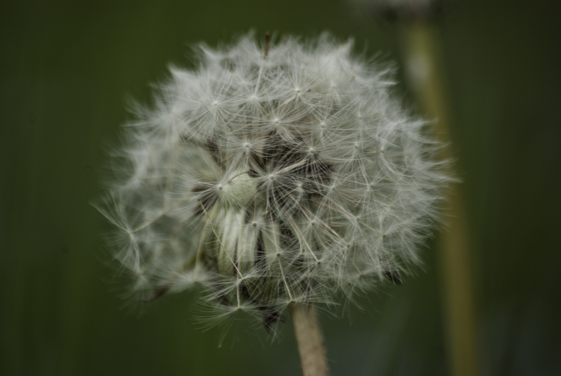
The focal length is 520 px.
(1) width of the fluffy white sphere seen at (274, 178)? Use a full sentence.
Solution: The true width of the fluffy white sphere seen at (274, 178) is 4.2 cm.
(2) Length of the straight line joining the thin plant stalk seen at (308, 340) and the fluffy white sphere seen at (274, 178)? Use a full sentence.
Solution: The actual distance between the thin plant stalk seen at (308, 340) and the fluffy white sphere seen at (274, 178) is close to 1.8 cm.
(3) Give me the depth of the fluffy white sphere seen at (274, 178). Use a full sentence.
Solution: The range from the camera to the fluffy white sphere seen at (274, 178) is 6.0 cm.
